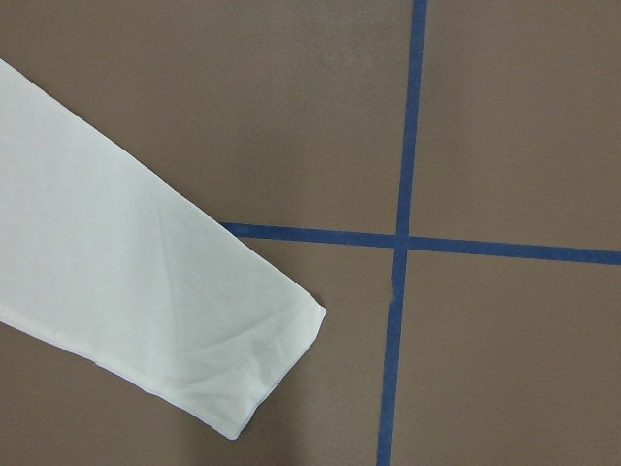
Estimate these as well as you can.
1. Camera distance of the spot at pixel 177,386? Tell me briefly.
342 mm from the camera.
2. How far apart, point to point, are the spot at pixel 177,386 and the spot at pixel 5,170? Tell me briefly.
Best guess: 215 mm.
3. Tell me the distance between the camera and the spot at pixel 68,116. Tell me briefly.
346 mm or so.
